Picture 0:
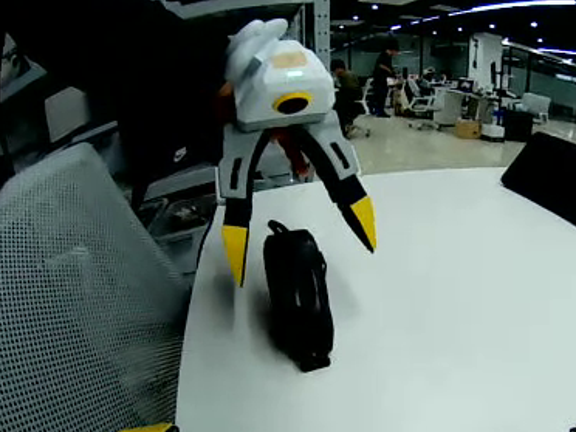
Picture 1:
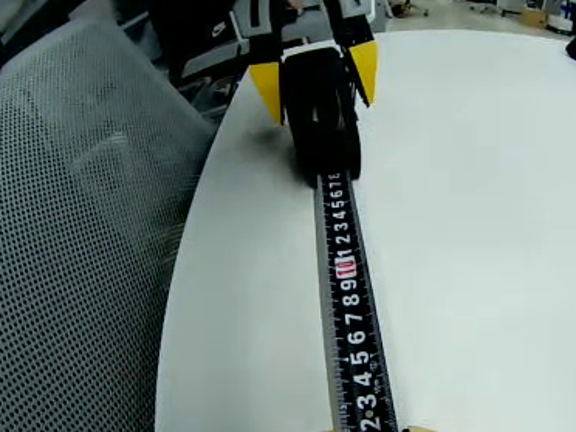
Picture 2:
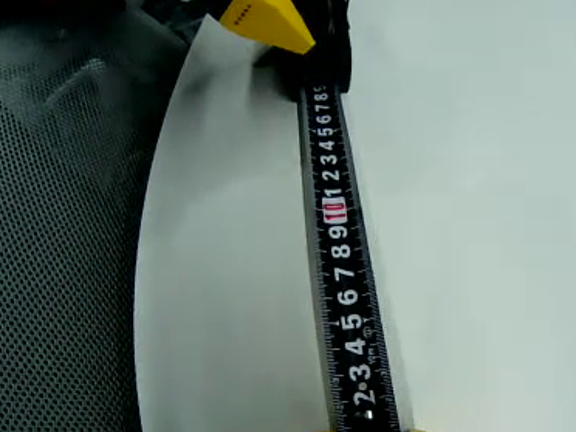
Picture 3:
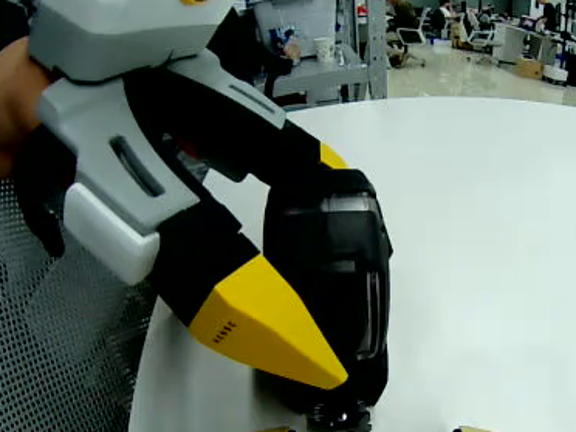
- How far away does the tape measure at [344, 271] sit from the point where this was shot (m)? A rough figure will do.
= 0.1
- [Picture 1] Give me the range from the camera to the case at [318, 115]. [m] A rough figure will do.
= 0.2
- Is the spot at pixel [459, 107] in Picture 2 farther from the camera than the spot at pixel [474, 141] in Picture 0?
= Nope
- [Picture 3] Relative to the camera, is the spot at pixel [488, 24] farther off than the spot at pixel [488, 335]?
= Yep
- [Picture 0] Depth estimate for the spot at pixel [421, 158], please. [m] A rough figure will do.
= 3.2
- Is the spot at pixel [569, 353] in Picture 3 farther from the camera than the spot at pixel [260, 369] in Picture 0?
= Nope
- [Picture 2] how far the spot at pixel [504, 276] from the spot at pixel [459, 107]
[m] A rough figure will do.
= 0.1
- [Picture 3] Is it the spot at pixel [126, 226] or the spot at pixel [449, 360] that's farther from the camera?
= spot at pixel [449, 360]
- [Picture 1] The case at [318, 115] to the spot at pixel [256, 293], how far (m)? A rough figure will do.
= 0.1
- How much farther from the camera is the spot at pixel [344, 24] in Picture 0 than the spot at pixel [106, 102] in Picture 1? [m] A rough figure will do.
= 5.4
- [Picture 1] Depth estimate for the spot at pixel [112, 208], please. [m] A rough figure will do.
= 0.2
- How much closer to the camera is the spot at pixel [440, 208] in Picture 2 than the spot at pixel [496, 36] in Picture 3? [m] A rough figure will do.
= 3.5
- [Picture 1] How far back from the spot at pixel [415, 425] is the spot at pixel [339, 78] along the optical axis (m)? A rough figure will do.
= 0.1
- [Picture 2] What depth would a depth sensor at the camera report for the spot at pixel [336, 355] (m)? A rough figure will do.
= 0.1
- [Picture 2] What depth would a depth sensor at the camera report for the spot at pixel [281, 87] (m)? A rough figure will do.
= 0.2
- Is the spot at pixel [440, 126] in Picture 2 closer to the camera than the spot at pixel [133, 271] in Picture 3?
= Nope
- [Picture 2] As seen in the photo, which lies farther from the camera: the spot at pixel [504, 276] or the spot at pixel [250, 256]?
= spot at pixel [250, 256]
